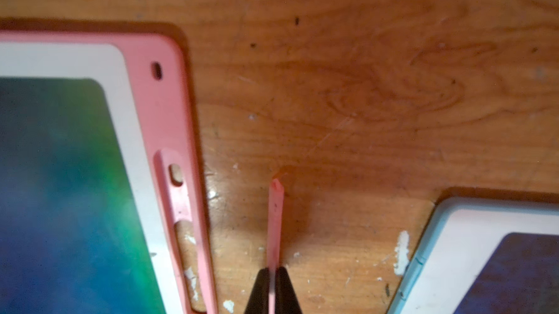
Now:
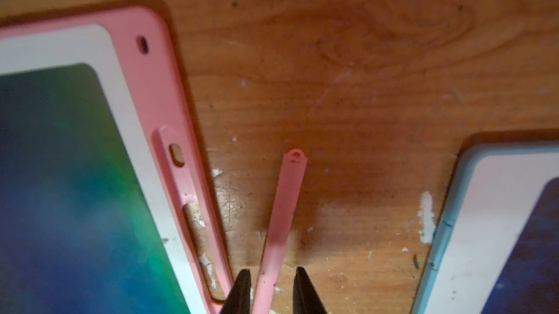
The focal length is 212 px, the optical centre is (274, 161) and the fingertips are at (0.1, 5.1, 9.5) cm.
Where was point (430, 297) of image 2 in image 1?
out of view
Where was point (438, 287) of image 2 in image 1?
out of view
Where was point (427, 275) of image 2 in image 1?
[396, 303]
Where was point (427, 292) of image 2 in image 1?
out of view
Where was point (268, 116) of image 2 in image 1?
[271, 149]
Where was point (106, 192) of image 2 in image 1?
[97, 203]
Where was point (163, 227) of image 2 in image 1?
[152, 241]
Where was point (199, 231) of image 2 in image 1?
[188, 246]
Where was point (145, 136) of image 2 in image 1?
[146, 155]
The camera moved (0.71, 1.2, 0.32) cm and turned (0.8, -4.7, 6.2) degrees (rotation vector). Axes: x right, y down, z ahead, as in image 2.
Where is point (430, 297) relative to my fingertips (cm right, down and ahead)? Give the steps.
Same point in image 1: out of view, so can't triangulate
Depth ≈ 10.2 cm
Right of the camera ≈ 7.5 cm
Down from the camera ≈ 6.2 cm
Offset = (right, down, depth) - fingertips = (7.5, 6.2, 10.2) - (0.1, 5.1, 9.5) = (7.4, 1.1, 0.7) cm
If I closed now, would that point be between the fingertips? no
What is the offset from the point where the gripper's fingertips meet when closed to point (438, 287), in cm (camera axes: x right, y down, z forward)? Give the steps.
Same point in image 1: out of view, so can't triangulate
Depth ≈ 9.9 cm
Right of the camera ≈ 7.7 cm
Down from the camera ≈ 5.6 cm
Offset = (right, down, depth) - fingertips = (7.7, 5.6, 9.9) - (0.1, 5.1, 9.5) = (7.6, 0.5, 0.4) cm
If I closed now, would that point be between the fingertips? no
